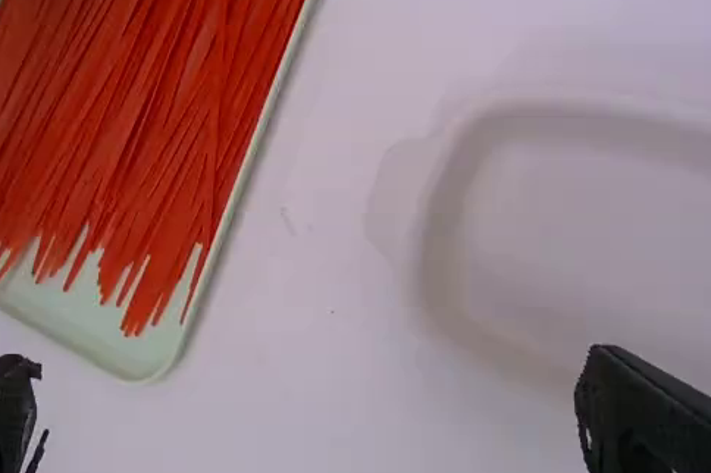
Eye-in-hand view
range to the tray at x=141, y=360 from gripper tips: 11.6 inches
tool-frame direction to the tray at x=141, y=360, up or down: down
